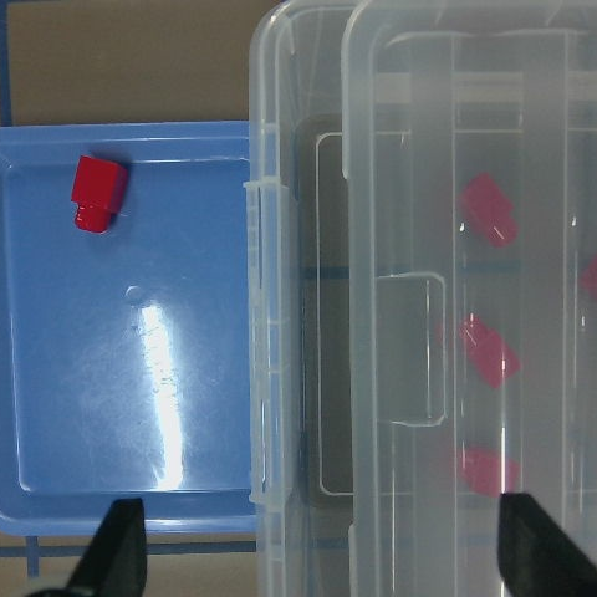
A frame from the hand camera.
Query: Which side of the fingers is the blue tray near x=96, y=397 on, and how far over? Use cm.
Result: Approximately 16.8 centimeters to the left.
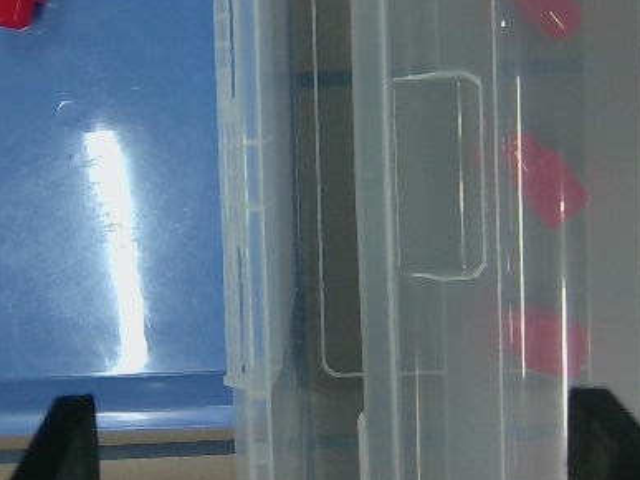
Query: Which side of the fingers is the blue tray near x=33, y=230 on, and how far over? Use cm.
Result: Approximately 16.5 centimeters to the left.
